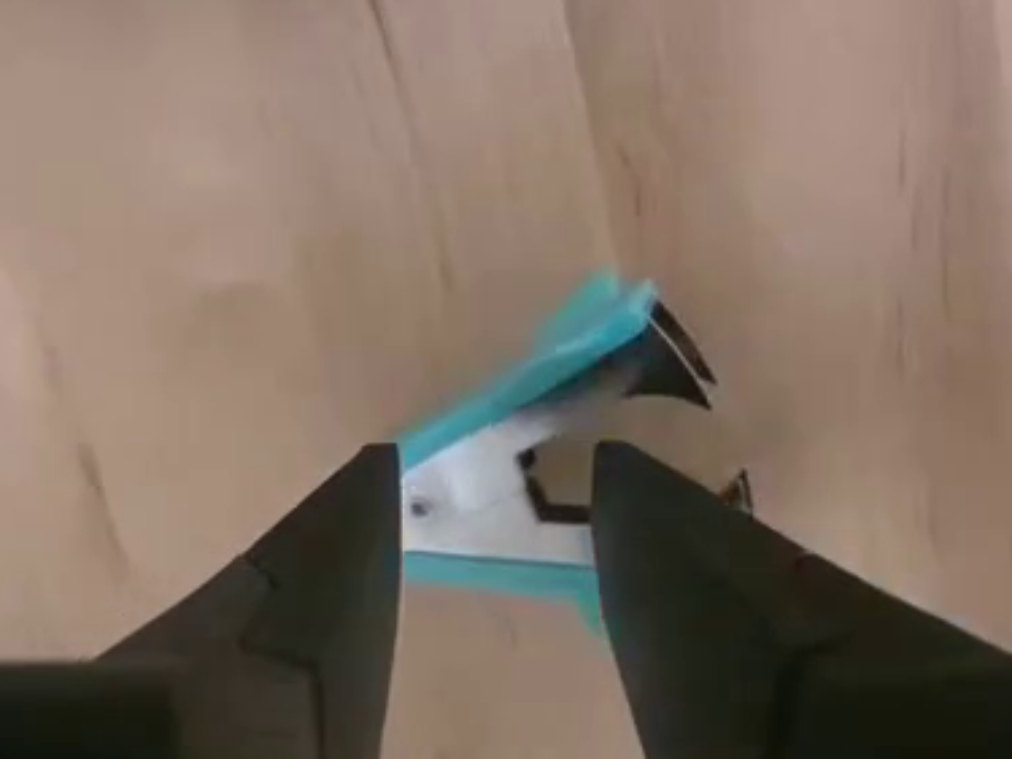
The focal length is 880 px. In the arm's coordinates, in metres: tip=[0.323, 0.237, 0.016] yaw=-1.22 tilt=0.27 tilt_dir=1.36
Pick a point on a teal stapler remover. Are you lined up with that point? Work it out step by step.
Teal stapler remover: pixel (549, 433)
Spot straight below the gripper: (518, 441)
Offset right in the picture ≈ 0.004 m
Offset up in the picture ≈ 0.001 m
Picture right, in the arm's axes = (cos(yaw), sin(yaw)) = (cos(-1.22), sin(-1.22)) = (0.344, -0.939)
Picture up, in the arm's axes = (-sin(yaw), cos(yaw)) = (0.939, 0.344)
Move = offset right * picture right + offset up * picture up = 0.004 * (0.344, -0.939) + 0.001 * (0.939, 0.344) = (0.002, -0.003) m
Target = tip + move = (0.323, 0.237) + (0.002, -0.003) = (0.325, 0.234) m
Length of the move = sqrt(0.002^2 + (-0.003)^2) = 0.004 m
Lined up (within 0.02 m)? 0.004 < 0.02, so yes
